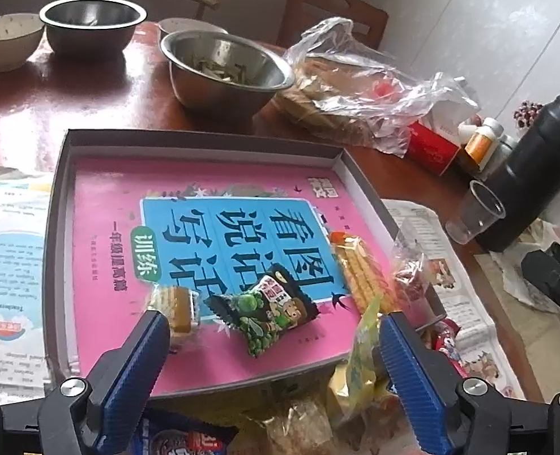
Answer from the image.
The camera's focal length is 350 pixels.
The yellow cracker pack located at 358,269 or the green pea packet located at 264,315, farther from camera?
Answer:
The yellow cracker pack sits farther back.
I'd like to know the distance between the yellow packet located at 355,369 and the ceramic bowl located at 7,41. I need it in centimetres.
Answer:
Somewhere around 50.5 cm.
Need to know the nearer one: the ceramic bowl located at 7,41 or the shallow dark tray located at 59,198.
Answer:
Closer: the shallow dark tray
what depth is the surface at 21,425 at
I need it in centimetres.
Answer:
Its depth is about 5.6 cm.
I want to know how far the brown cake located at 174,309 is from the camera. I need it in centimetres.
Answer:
19.9 cm, roughly.
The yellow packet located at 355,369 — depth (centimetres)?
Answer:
Approximately 20.1 cm.
